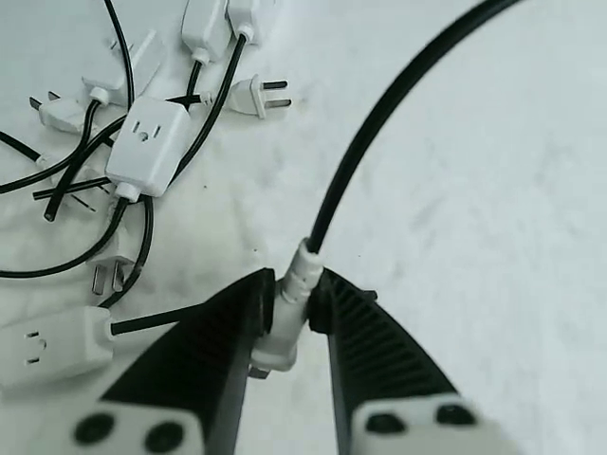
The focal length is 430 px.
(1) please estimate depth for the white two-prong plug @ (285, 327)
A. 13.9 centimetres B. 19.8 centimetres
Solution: A.
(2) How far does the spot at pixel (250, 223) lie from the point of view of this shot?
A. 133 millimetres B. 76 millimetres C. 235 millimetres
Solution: C.
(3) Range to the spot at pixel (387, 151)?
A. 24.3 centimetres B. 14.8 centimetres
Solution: A.
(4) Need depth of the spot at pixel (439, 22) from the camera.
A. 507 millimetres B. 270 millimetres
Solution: B.
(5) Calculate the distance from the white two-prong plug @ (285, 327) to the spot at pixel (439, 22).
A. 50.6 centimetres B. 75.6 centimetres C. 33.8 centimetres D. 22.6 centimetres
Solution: D.
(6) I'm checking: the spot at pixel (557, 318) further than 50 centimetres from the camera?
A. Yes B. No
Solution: B.
